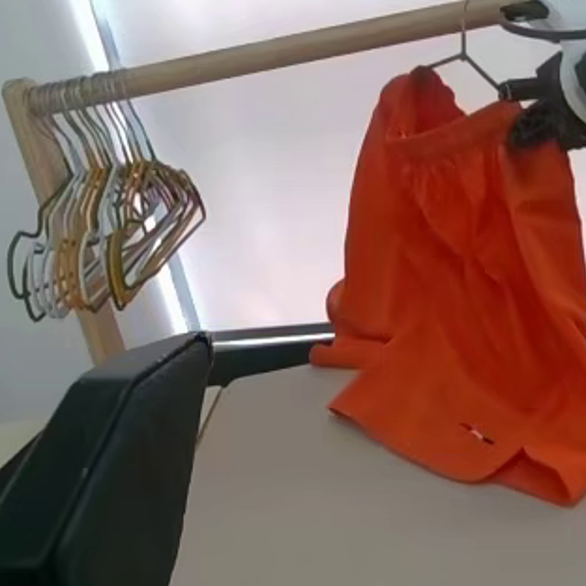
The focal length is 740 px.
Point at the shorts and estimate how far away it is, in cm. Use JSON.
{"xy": [465, 281], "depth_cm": 63.9}
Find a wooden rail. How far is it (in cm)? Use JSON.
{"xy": [341, 38], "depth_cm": 67.7}
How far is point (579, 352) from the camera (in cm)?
53.9
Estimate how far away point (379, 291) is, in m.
0.72
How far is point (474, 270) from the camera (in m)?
0.62
